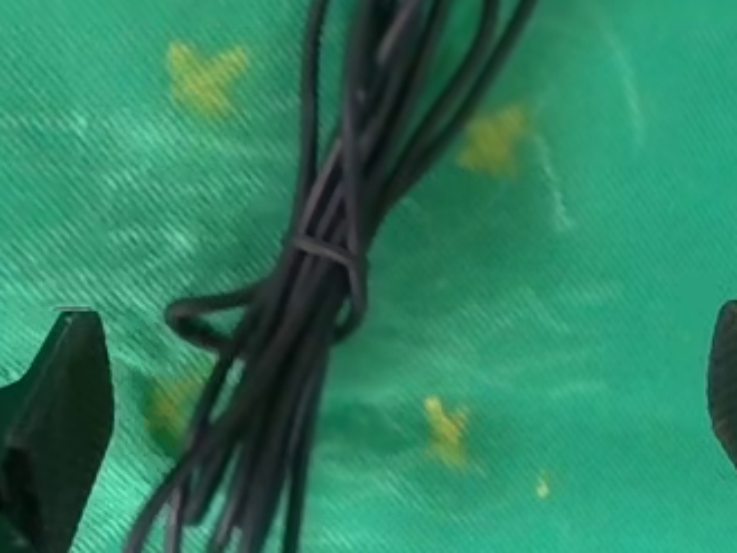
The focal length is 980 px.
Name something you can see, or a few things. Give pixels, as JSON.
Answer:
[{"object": "thin black cord", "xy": [332, 276]}]

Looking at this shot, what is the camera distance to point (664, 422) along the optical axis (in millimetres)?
208

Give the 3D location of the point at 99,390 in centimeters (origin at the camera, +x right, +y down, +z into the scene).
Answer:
(-3.9, 1.6, 14.0)

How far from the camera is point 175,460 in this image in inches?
7.04

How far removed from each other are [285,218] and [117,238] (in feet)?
0.096

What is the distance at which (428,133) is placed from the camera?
17.5 cm

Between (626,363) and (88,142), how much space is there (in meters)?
0.114

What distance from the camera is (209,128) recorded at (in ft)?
0.544

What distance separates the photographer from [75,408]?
0.128 m

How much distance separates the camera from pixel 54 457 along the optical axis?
0.396 feet

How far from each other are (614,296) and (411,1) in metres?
0.074

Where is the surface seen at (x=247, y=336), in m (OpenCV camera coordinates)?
(-0.022, 0.011, 0.174)

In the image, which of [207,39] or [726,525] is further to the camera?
[726,525]

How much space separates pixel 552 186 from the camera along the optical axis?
0.612 feet

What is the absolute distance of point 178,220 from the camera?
168 mm
